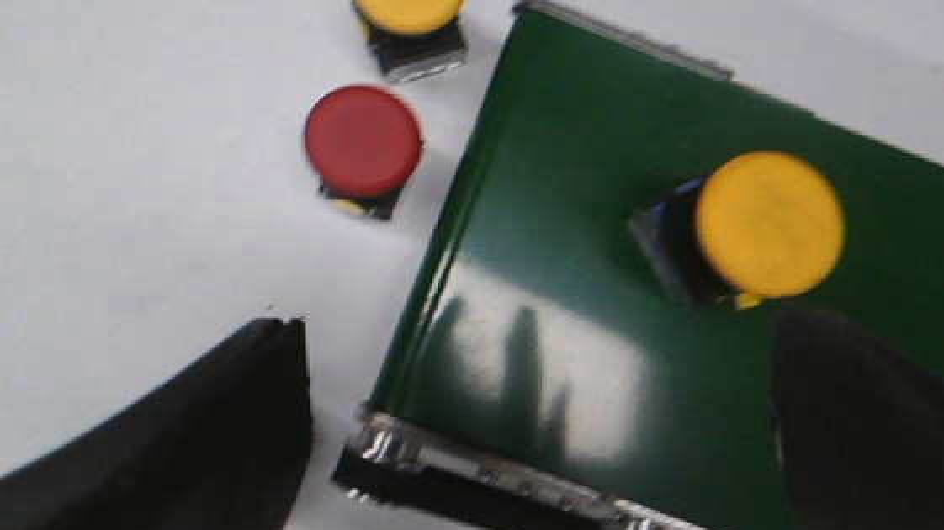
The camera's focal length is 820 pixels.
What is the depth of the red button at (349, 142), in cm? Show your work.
True size ≈ 3.7 cm
Opposite edges: (305, 142), (421, 142)
Size in the image = 421 - 305 = 116 px
Depth = focal length × true size / size in the image = 820 × 3.7 / 116 = 26.2 cm
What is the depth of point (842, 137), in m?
0.297
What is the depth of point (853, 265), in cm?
29.0
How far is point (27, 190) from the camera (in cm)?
32.6
